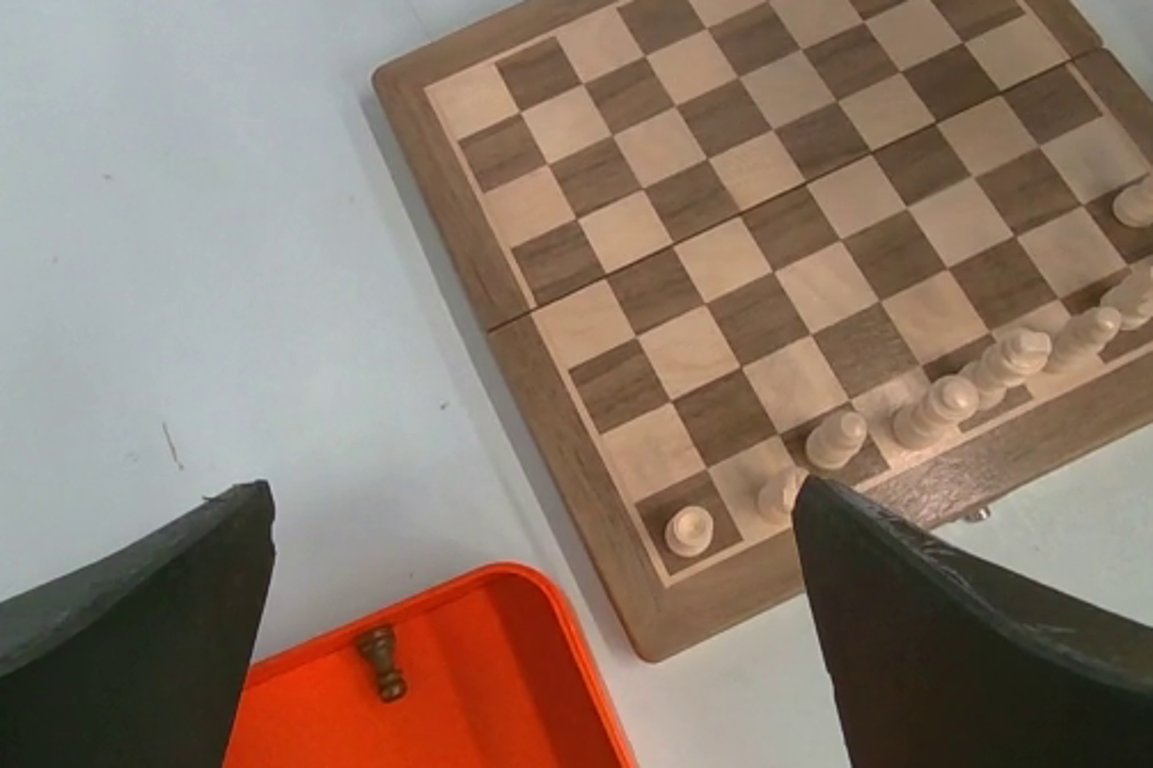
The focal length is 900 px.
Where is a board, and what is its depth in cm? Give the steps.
Pixel: (753, 177)
Endpoints: (505, 371), (1124, 75)
Apparent size = √((1124 - 505)² + (371 - 75)²) = 686 px
True size ≈ 28.3 cm
Depth = focal length × true size / apparent size = 900 × 28.3 / 686 = 37.1 cm
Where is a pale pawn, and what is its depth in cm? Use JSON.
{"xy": [1144, 200], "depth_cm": 34.0}
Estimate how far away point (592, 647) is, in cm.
34.8
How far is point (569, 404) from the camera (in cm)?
35.2
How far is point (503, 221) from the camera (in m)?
0.379
